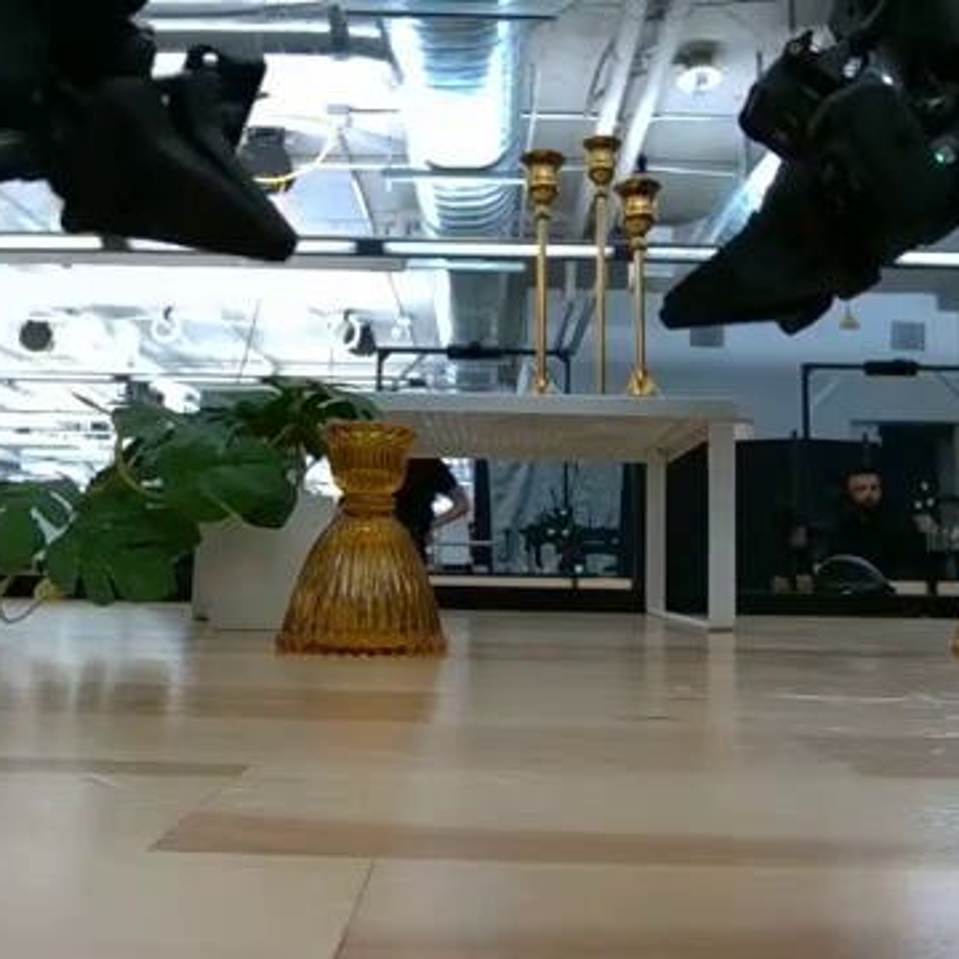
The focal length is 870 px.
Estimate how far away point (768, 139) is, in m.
0.443
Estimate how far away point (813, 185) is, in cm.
37.8
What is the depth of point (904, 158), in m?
0.327
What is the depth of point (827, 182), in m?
0.390
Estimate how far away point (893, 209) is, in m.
0.327
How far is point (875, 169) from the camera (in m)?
0.328
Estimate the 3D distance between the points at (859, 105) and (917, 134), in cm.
2.4
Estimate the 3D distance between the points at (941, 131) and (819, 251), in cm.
8.2
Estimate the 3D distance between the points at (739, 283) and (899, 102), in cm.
9.7
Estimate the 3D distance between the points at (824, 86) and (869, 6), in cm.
7.7
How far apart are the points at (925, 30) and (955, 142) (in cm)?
6.1
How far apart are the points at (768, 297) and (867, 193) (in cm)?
5.9
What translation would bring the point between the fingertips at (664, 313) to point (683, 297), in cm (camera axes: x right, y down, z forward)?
0.5, -0.4, -1.7
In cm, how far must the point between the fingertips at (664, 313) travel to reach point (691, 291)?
2.1
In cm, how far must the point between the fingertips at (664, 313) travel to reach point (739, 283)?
3.9
